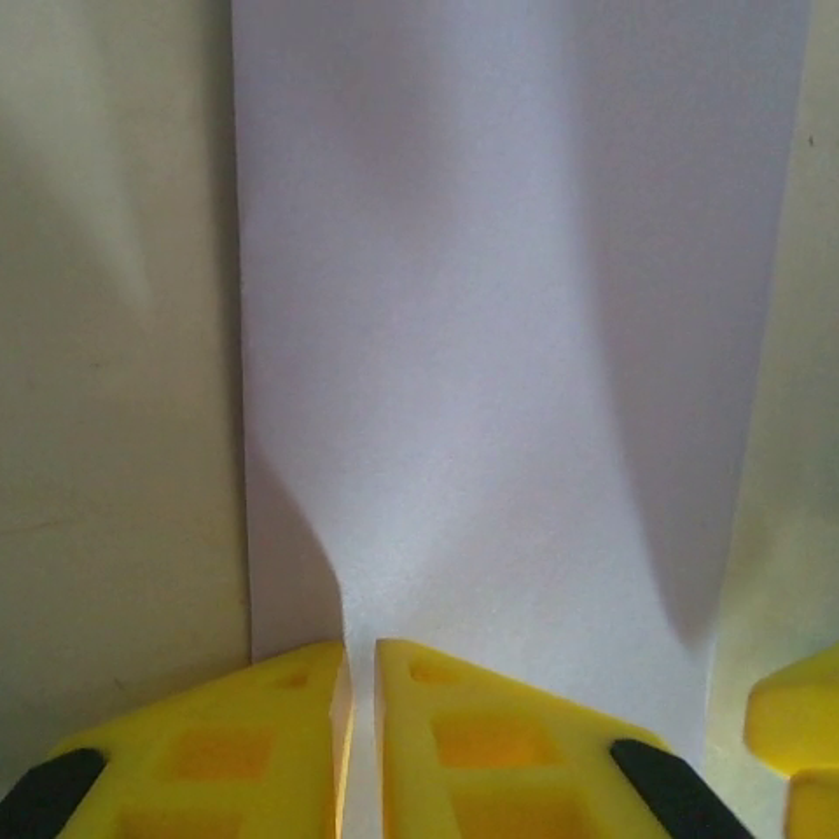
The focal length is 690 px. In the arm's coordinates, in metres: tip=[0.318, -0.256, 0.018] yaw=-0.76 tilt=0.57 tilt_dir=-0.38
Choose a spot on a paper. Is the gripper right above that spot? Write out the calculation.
Paper: pixel (511, 205)
Where the gripper would land: (350, 669)
Gap right in the image ≈ 0.024 m
Gap up in the image ≈ 0.060 m
Image right, in the arm's axes = (cos(yaw), sin(yaw)) = (cos(-0.76), sin(-0.76)) = (0.725, -0.689)
Image up, in the arm's axes = (-sin(yaw), cos(yaw)) = (0.689, 0.725)
Move = gap right · image right + gap up · image up = 0.024 · (0.725, -0.689) + 0.060 · (0.689, 0.725) = (0.059, 0.027) m
Goal = tip + move = (0.318, -0.256) + (0.059, 0.027) = (0.377, -0.229) m
Distance to move = √(0.059² + 0.027²) = 0.065 m
Lined up (within 0.02 m)? 0.065 ≥ 0.02, so no
